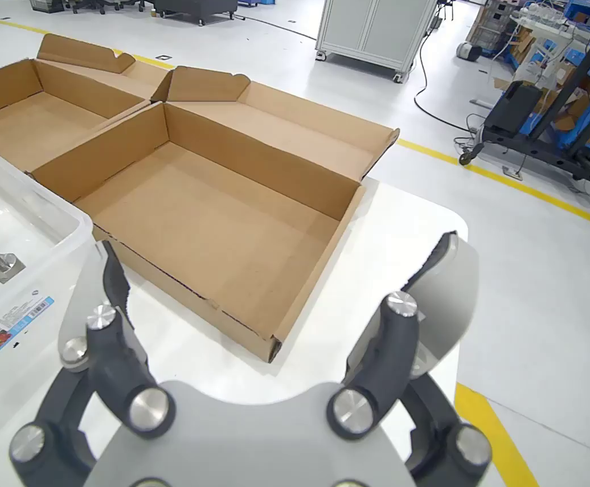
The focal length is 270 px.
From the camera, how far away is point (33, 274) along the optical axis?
172mm

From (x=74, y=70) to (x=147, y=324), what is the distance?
49.3cm

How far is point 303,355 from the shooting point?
27.1 centimetres

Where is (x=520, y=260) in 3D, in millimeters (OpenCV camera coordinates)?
(1022, 77, 1309)

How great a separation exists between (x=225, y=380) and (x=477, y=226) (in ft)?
4.959

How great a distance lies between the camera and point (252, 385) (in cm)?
24.5

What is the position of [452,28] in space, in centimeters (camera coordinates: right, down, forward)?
(261.1, -351.8, 427.1)

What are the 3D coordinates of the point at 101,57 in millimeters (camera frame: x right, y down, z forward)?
(-440, -423, 521)

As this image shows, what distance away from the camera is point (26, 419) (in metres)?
0.191

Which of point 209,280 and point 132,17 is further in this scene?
point 132,17

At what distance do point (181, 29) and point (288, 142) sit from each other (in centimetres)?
342.0

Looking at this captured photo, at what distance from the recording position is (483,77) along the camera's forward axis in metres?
2.929

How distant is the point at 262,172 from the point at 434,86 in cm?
285.2

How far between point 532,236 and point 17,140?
195.6cm

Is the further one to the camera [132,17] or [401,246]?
[132,17]

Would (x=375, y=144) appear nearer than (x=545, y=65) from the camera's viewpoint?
Yes

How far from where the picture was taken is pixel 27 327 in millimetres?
190

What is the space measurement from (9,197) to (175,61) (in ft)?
8.014

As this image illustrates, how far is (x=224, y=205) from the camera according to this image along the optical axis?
0.360 metres

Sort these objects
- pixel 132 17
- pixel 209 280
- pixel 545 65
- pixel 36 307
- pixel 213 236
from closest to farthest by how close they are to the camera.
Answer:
pixel 36 307
pixel 209 280
pixel 213 236
pixel 545 65
pixel 132 17

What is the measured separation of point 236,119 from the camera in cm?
40.7

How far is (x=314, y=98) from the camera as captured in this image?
1.996 metres

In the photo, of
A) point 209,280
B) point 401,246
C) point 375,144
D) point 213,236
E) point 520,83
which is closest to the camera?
point 209,280
